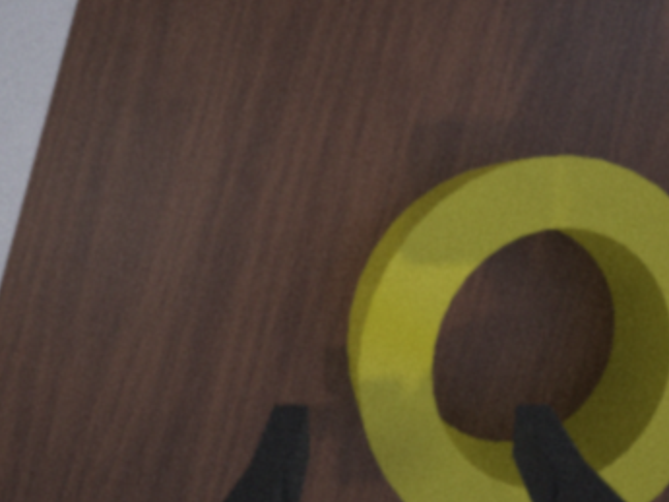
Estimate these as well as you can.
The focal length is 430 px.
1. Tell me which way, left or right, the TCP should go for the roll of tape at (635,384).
right
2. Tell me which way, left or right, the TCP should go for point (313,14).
left
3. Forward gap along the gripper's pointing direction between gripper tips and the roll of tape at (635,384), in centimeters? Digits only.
4.1
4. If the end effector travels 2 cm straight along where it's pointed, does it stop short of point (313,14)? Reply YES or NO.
YES.
